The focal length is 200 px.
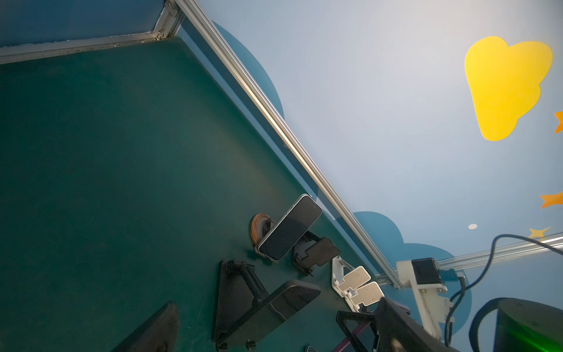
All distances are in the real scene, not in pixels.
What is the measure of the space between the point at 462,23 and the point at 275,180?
0.50 metres

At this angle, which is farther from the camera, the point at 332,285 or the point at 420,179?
the point at 420,179

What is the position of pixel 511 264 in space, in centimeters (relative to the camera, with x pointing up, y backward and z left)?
(-25.4, -68.2, -81.2)

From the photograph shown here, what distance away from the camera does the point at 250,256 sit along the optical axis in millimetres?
383

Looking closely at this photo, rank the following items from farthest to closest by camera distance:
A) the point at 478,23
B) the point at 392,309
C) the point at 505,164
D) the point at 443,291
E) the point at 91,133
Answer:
the point at 505,164, the point at 478,23, the point at 91,133, the point at 443,291, the point at 392,309

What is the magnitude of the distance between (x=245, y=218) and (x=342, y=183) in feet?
1.27

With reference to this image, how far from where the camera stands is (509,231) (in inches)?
25.74

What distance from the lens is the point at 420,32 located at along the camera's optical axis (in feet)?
1.35

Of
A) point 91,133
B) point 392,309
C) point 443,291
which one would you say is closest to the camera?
point 392,309

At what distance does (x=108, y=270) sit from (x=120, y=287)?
0.074 ft

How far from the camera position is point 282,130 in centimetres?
54.9

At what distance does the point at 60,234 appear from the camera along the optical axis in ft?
0.67

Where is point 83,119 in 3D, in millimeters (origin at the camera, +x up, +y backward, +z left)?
(82, -259, 258)

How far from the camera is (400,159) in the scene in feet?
1.90

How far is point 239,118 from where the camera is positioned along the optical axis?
0.54 metres

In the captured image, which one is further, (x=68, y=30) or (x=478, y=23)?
(x=478, y=23)

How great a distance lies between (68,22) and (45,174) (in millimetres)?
248

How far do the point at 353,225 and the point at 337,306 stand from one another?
26.2 cm

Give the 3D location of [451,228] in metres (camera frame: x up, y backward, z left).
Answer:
(-0.139, -0.690, -0.607)

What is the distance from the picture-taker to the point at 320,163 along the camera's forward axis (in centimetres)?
63.4

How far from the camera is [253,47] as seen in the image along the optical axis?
0.48 meters

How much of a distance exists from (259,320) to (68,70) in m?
0.41
